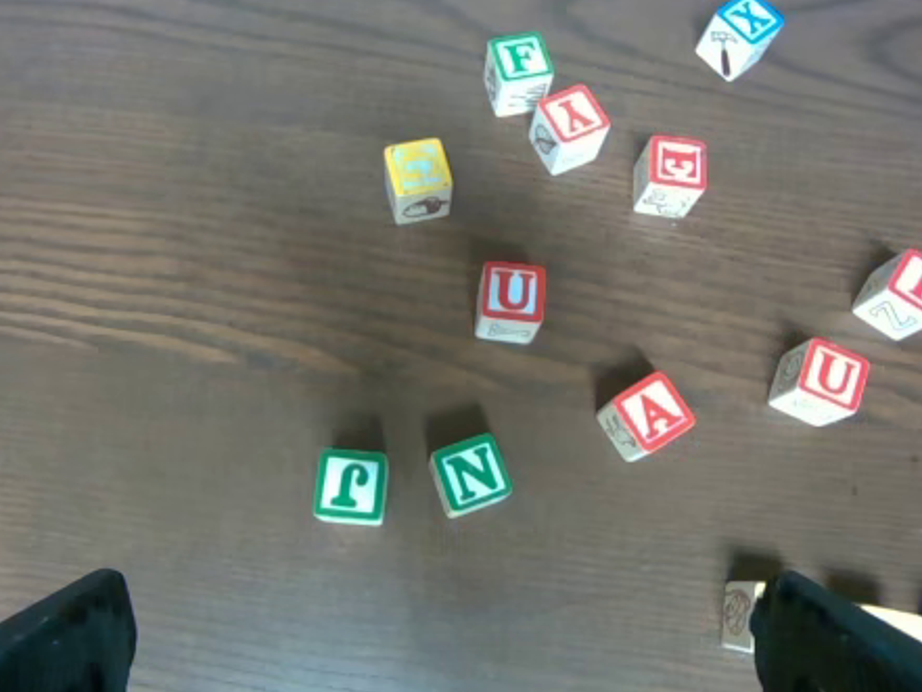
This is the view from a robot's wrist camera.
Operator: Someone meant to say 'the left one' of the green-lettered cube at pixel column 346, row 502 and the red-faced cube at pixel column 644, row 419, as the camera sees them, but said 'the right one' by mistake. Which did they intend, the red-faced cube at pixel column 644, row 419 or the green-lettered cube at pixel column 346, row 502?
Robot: The green-lettered cube.
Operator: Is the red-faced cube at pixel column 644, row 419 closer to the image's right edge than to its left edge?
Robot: Yes.
